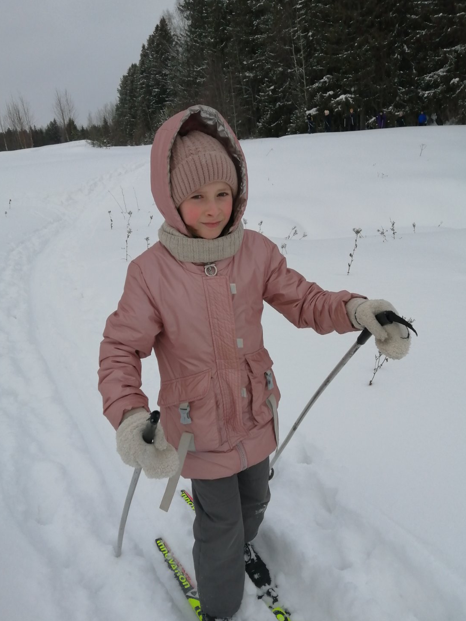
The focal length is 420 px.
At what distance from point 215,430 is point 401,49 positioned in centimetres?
2196

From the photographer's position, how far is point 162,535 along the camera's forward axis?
223 centimetres

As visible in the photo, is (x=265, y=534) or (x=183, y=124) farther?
(x=265, y=534)

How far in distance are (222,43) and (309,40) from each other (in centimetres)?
796

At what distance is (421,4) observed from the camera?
57.4 ft

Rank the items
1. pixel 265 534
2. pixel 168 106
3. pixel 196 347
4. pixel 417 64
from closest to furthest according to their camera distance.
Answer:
pixel 196 347 < pixel 265 534 < pixel 417 64 < pixel 168 106

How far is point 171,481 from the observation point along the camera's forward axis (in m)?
1.61

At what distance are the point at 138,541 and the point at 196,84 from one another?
32276 mm

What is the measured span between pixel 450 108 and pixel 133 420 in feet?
71.9

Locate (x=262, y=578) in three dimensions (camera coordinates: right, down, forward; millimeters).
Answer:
(144, 1315, 2001)

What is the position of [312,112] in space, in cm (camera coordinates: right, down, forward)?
(413, -1022, 2176)

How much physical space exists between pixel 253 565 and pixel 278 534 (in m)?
0.19

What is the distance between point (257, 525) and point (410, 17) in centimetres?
2231

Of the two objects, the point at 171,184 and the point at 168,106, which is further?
the point at 168,106

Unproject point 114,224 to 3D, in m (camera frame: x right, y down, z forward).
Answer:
(-2.50, -1.82, 8.78)

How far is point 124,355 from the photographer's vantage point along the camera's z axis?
148 centimetres

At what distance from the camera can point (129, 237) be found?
734 centimetres

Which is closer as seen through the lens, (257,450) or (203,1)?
(257,450)

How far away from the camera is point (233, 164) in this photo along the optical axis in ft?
5.63

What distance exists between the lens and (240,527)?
5.74 ft

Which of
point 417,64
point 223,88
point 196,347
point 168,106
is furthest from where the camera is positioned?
point 168,106

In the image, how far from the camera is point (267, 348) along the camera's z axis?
356 centimetres

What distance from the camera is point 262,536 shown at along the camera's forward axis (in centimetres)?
221
